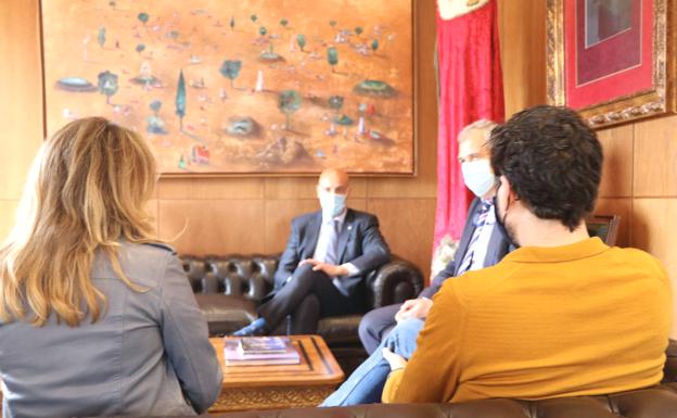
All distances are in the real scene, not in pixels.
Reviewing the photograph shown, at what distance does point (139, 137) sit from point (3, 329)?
1.66 ft

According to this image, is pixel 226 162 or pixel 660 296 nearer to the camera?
pixel 660 296

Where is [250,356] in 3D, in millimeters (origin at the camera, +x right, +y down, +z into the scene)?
(-394, 658, 2752)

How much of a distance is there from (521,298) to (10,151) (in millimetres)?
4556

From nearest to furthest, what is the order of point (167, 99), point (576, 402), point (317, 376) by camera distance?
1. point (576, 402)
2. point (317, 376)
3. point (167, 99)

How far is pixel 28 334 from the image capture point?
125 cm

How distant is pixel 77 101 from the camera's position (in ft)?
15.3

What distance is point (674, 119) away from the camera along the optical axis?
261 centimetres

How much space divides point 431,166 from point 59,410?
4.10 m

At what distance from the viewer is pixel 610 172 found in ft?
10.3

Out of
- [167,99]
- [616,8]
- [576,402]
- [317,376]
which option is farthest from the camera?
[167,99]

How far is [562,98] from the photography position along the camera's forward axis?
359 centimetres

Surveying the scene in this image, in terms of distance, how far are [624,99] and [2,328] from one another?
2756 mm

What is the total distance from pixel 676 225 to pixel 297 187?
2915mm

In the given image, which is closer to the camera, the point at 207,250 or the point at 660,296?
the point at 660,296

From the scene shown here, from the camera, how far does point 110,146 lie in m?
1.38

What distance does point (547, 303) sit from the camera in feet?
3.67

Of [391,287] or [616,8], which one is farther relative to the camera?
[391,287]

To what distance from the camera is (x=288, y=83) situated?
4.84 m

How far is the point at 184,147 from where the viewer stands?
4773mm

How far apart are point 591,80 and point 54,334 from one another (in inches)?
116

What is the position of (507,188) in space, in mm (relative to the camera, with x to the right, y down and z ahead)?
(345, -42, 1262)

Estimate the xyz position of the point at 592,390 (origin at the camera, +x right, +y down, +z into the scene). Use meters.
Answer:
(0.47, 0.33, 1.14)
